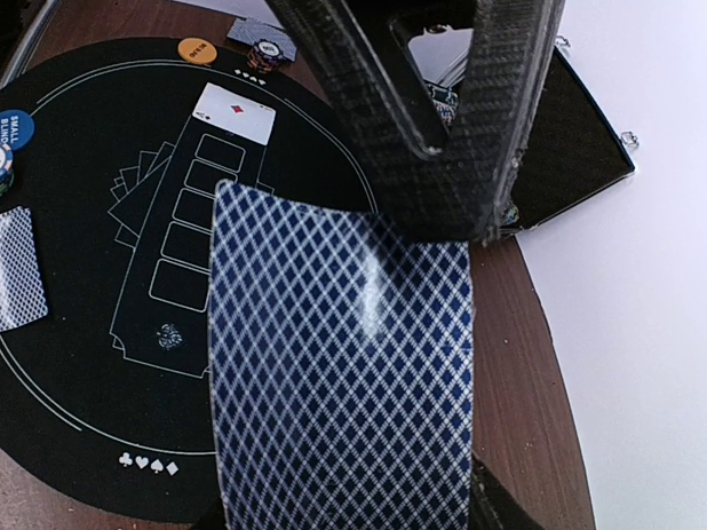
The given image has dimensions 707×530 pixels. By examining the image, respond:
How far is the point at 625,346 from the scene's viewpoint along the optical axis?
463 millimetres

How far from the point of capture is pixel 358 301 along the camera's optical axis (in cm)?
7.4

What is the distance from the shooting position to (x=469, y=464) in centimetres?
7.2

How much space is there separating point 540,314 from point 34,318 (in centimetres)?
62.7

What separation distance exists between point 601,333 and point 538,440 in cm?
18.9

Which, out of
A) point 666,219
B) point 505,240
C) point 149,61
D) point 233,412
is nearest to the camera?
point 233,412

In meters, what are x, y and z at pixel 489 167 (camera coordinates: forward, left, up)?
(0.057, -0.021, 0.015)

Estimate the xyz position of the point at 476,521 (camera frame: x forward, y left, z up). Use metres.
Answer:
(0.064, -0.025, -0.052)

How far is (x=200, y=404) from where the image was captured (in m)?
0.25

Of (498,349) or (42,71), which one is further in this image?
(498,349)

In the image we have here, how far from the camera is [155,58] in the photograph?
13.58 inches

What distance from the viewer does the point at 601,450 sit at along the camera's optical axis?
1.532 feet

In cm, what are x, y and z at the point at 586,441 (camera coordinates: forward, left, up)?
(48.9, -36.2, -27.6)

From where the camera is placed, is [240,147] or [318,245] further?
[240,147]

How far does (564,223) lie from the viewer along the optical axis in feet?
1.81

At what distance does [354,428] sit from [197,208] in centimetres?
28.6

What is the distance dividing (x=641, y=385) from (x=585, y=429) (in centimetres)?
11.5

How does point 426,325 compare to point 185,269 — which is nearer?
point 426,325

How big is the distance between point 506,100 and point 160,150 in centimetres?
33.4

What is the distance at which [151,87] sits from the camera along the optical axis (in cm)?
32.9

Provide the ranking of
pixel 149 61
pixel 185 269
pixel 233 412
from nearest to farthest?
pixel 233 412, pixel 185 269, pixel 149 61

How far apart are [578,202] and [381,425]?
57.2 centimetres

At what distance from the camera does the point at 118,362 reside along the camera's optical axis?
0.744 ft
